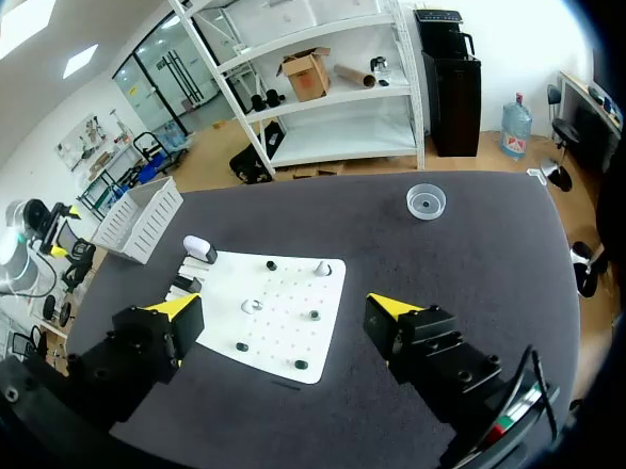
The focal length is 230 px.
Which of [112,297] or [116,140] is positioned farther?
[116,140]

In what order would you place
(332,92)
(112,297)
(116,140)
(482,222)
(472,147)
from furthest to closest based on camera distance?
(116,140), (472,147), (332,92), (112,297), (482,222)

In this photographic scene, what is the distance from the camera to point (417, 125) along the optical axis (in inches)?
44.21

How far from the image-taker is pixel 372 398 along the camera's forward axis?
185mm

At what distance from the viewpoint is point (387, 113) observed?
157.6cm

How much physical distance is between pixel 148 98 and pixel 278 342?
15.826ft

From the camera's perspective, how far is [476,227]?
0.855 ft

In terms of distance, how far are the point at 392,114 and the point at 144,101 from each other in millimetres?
4434

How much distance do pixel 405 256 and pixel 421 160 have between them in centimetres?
130.9

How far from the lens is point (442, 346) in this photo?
66 millimetres

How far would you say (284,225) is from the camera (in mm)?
371

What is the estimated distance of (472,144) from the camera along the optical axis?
118.9cm

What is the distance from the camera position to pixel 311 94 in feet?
3.626

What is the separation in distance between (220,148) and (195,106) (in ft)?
4.971

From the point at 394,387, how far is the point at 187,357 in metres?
0.282

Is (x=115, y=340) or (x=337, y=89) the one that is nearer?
(x=115, y=340)

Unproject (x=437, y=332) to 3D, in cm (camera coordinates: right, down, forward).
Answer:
(4.6, 3.6, 6.7)

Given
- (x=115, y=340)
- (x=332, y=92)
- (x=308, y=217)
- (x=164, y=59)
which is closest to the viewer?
(x=115, y=340)

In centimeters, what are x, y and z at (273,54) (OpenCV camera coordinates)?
(-25.8, -132.9, 126.2)

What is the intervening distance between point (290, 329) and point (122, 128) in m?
5.068

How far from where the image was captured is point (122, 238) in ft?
1.909

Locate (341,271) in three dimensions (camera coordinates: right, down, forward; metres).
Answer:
(0.037, 0.047, 0.286)
